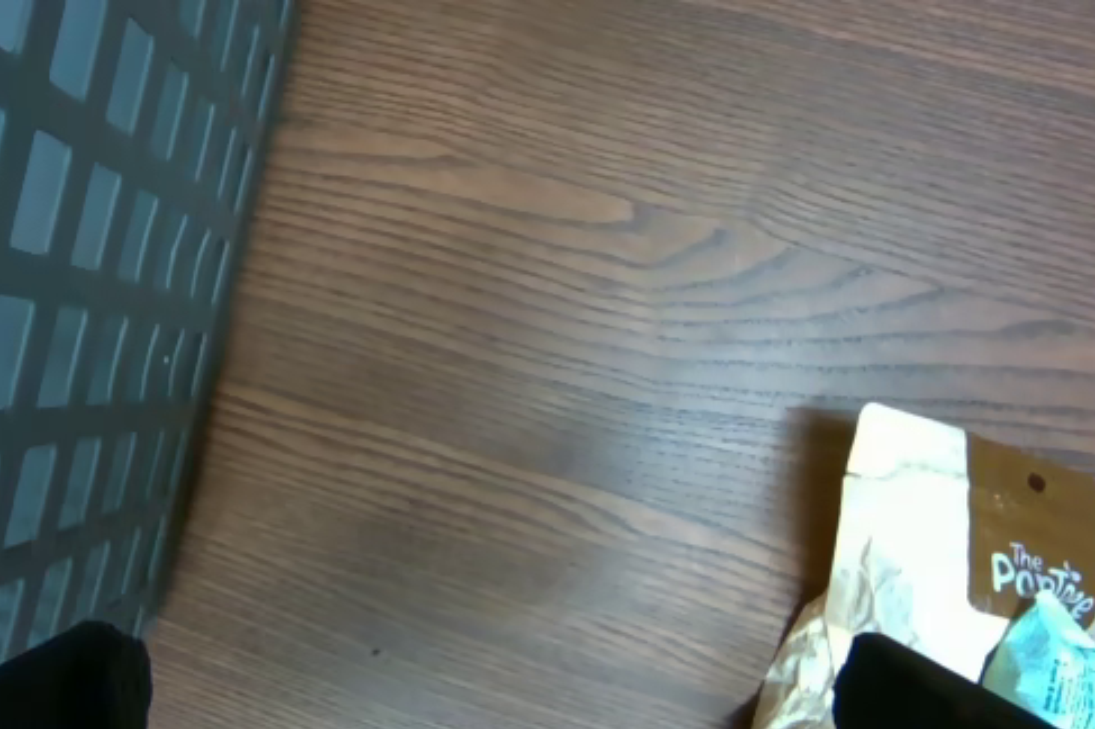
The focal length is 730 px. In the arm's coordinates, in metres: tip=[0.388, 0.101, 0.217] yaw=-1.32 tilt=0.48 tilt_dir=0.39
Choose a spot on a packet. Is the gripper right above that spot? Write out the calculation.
Packet: pixel (979, 527)
Where the gripper would land: (516, 494)
Gap right in the image ≈ 0.166 m
Gap up in the image ≈ -0.004 m
Image right, in the arm's axes = (cos(yaw), sin(yaw)) = (cos(-1.32), sin(-1.32)) = (0.248, -0.969)
Image up, in the arm's axes = (-sin(yaw), cos(yaw)) = (0.969, 0.248)
Move = gap right * image right + gap up * image up = 0.166 * (0.248, -0.969) + (-0.004) * (0.969, 0.248) = (0.037, -0.162) m
New position = tip + move = (0.388, 0.101) + (0.037, -0.162) = (0.425, -0.061) m
Distance to move = sqrt(0.037^2 + (-0.162)^2) = 0.166 m
Lined up (within 0.02 m)? 0.166 >= 0.02, so no
